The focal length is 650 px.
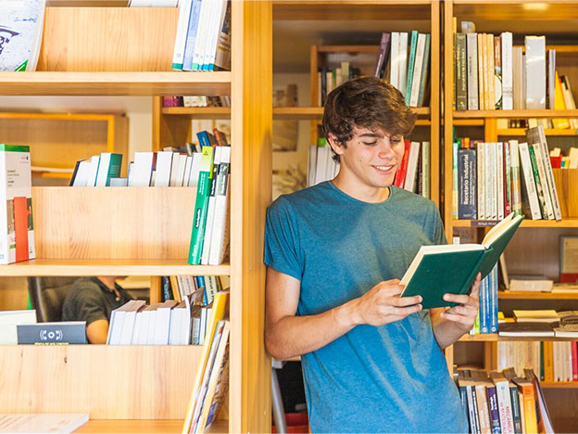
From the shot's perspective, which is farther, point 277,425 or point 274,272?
point 277,425

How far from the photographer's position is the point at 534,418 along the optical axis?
2.30m

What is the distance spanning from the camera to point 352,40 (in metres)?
3.80

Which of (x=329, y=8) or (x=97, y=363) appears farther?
(x=329, y=8)

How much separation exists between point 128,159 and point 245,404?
3.28m

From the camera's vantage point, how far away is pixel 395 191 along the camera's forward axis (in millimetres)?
1733

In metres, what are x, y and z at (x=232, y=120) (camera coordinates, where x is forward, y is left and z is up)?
(1.34, 0.12, 0.20)

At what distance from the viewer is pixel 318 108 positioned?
244cm

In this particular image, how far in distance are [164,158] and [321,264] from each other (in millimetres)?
454

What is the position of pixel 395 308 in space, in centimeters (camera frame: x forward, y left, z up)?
(138, -23, -19)

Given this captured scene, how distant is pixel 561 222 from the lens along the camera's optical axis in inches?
88.4

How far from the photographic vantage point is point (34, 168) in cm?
454

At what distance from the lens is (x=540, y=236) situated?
138 inches

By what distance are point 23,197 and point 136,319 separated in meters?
0.38

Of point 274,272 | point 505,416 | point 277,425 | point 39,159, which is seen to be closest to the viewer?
point 274,272

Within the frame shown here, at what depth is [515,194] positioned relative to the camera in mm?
2250

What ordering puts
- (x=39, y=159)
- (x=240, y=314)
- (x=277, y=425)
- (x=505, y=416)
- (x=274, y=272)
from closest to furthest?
(x=240, y=314) → (x=274, y=272) → (x=505, y=416) → (x=277, y=425) → (x=39, y=159)

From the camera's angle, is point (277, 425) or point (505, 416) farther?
point (277, 425)

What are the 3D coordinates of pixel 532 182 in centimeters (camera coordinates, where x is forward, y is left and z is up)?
(224, -84, 12)

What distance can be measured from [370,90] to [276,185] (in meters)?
3.12

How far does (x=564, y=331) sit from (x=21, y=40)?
6.33 feet

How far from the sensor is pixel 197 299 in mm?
1587

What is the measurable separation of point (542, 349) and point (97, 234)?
2.54m
